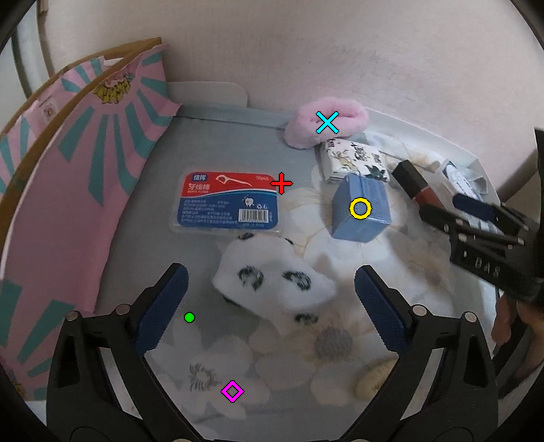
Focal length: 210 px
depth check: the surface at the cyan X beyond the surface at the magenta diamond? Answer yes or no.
Yes

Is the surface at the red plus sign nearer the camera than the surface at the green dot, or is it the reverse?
The surface at the green dot

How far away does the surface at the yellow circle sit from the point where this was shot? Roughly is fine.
0.15 meters

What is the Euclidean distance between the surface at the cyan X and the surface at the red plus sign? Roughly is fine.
0.08 meters

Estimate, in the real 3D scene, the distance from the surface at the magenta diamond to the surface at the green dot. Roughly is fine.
0.06 meters

